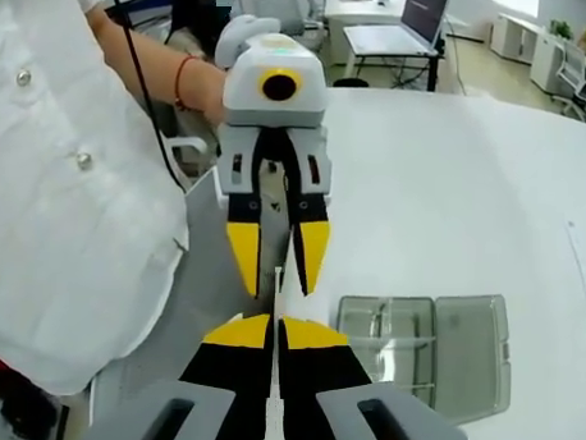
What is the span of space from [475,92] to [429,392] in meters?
2.903

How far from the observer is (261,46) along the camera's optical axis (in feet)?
0.496

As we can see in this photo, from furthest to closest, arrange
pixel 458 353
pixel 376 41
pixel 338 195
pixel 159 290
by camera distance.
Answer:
pixel 376 41, pixel 338 195, pixel 458 353, pixel 159 290

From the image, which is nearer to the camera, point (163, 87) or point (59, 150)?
point (59, 150)

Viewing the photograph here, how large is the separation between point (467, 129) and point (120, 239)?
717 mm

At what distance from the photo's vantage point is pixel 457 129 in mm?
547

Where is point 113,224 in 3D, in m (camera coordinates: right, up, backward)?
(-0.140, -0.006, -0.179)

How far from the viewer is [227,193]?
0.597ft

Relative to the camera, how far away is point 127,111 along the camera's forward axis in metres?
0.204

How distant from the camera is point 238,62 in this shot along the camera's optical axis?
151 mm

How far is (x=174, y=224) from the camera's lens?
0.818 feet

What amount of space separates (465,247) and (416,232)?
88 millimetres

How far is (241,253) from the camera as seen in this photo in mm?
170

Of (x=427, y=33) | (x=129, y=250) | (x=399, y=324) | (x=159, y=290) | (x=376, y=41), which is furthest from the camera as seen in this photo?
(x=376, y=41)

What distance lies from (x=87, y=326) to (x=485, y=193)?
1.986 ft

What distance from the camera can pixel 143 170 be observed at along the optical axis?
0.219 metres

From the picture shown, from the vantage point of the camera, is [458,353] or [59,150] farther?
[458,353]

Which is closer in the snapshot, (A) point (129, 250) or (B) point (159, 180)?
(A) point (129, 250)

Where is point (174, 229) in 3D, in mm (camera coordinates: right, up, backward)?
(-115, -11, -247)

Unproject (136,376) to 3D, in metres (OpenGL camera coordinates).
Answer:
(-0.143, -0.152, -0.192)

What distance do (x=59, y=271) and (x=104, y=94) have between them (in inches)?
5.94

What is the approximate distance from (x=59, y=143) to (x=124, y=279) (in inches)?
4.66

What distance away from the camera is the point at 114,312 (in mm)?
175
